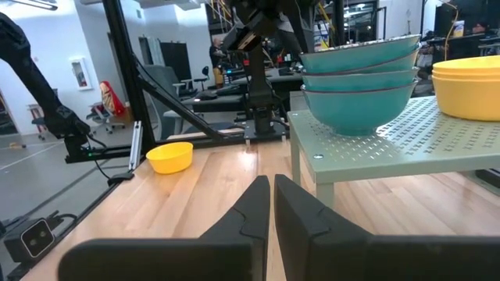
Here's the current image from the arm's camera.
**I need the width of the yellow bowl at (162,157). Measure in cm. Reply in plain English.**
Best guess: 10.3 centimeters.

